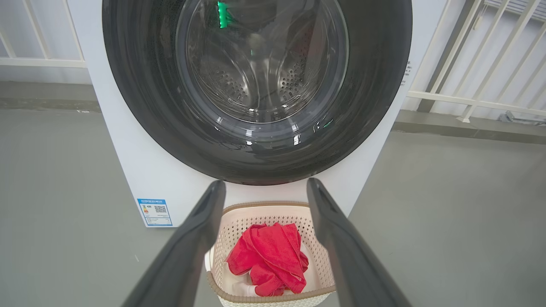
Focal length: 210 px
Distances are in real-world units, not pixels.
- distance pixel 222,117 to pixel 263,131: 9.2 centimetres
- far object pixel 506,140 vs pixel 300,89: pixel 506,140
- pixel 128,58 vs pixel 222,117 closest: pixel 128,58
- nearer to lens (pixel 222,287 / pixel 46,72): pixel 222,287
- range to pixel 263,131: 45.1 centimetres
